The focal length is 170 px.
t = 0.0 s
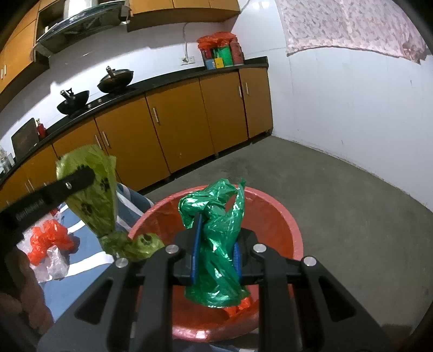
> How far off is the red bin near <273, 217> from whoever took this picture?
25.7 cm
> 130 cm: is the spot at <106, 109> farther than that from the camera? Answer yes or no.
no
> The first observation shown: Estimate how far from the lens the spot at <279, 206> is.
24.9 cm
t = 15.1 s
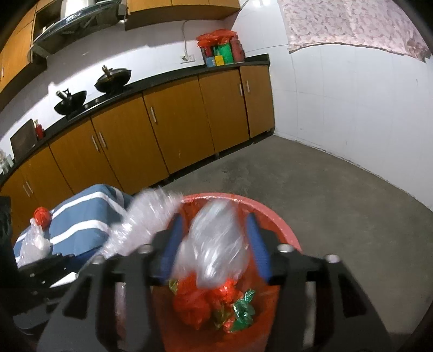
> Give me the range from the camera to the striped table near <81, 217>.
29.3 cm
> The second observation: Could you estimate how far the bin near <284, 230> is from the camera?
19.7 cm
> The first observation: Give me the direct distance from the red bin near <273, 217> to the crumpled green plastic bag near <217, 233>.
18.9 cm
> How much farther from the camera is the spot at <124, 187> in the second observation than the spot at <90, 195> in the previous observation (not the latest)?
95.4 cm
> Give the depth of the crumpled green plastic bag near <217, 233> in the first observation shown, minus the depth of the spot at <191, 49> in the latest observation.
-125.6 cm
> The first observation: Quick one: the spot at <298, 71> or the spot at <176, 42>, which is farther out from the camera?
the spot at <176, 42>
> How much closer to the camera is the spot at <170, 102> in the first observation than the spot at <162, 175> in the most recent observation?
17.1 cm
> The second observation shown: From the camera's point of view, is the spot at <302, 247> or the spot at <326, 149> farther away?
the spot at <326, 149>
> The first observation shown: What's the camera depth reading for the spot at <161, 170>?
122.4 cm
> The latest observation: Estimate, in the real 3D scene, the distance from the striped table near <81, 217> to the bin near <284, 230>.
42.3 cm
